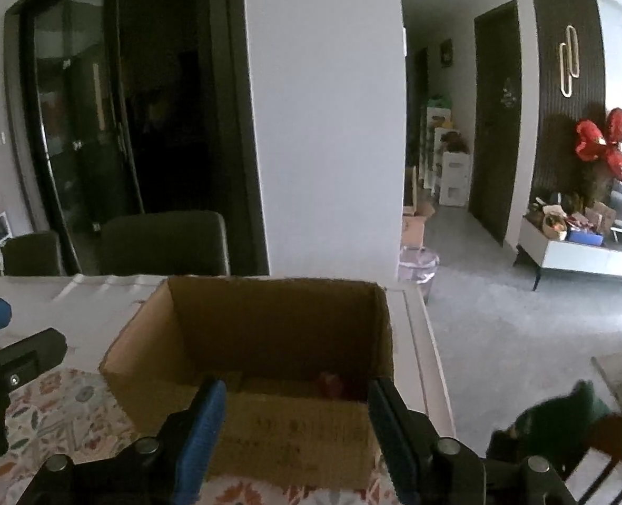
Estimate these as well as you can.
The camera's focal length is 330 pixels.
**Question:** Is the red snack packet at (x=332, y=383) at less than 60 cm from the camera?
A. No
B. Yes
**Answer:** B.

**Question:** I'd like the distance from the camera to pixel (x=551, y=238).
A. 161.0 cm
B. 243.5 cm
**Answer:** A.

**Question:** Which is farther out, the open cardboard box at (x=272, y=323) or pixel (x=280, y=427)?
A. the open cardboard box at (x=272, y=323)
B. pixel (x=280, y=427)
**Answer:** A.

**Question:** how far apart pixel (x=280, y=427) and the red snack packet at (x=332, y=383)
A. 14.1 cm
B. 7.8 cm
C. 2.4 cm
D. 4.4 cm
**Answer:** A.

